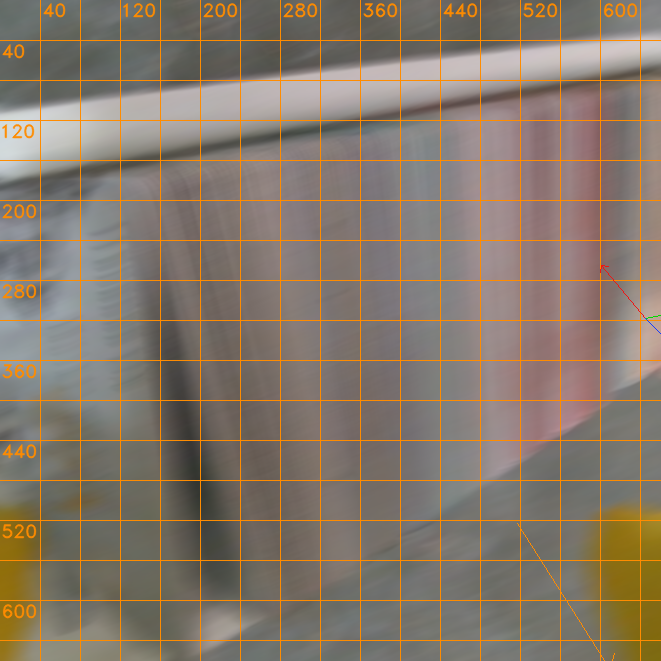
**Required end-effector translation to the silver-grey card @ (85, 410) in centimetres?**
Travel 3.7 centimeters to the left, 1.9 centimeters up and 0.8 centimeters forward.

